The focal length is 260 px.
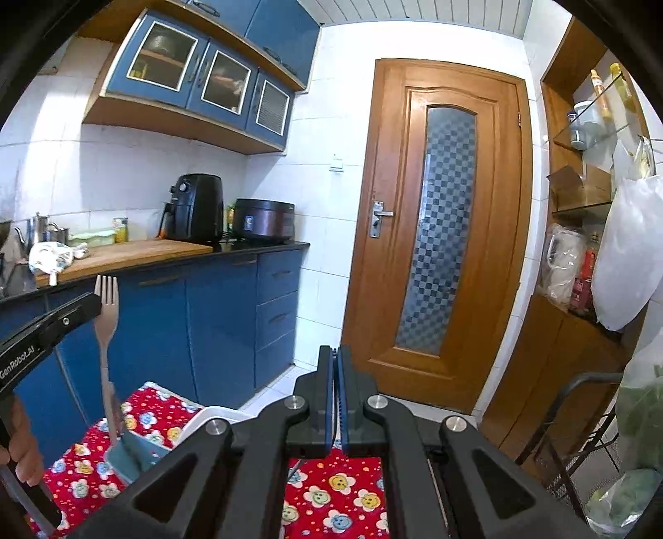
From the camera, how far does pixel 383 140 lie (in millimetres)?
1110

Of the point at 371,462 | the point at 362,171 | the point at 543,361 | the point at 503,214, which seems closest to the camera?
the point at 371,462

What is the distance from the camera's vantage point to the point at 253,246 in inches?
40.56

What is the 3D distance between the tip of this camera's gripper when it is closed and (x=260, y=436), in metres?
0.07

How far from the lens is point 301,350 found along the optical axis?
5.145 feet

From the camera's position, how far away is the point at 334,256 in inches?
53.65

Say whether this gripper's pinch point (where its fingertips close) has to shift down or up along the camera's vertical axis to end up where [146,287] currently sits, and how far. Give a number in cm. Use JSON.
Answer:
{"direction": "up", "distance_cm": 3.8}

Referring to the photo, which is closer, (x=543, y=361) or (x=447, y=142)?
(x=543, y=361)

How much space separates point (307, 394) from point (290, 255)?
1.24 m

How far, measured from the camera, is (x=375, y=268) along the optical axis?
49.66 inches

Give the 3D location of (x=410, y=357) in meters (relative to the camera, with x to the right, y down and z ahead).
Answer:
(0.420, 0.371, 1.286)

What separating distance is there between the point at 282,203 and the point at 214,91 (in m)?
0.64

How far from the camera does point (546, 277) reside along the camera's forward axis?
2.527 ft

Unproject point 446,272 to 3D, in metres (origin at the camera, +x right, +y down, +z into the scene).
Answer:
(0.556, -0.077, 1.149)

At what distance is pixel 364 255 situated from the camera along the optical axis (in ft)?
4.16

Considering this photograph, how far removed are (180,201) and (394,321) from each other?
3.769 ft

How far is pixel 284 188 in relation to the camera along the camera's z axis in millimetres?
1392

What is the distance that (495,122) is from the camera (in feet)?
2.87

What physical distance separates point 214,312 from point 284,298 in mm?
504

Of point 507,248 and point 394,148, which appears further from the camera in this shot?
point 394,148

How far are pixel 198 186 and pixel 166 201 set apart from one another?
0.34 m

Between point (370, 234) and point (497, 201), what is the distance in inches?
26.36

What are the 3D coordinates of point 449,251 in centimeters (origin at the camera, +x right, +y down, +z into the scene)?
(56.4, -17.7, 112.4)

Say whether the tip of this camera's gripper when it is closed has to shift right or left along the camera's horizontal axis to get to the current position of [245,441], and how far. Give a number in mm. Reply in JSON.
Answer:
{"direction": "left", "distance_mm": 28}

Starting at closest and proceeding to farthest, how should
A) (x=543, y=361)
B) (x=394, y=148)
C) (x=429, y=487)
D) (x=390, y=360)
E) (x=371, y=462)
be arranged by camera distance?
(x=429, y=487), (x=371, y=462), (x=543, y=361), (x=394, y=148), (x=390, y=360)

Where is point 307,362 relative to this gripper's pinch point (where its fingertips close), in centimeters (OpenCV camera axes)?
(-16.0, 44.2, 144.2)

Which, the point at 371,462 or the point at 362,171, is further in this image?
the point at 362,171
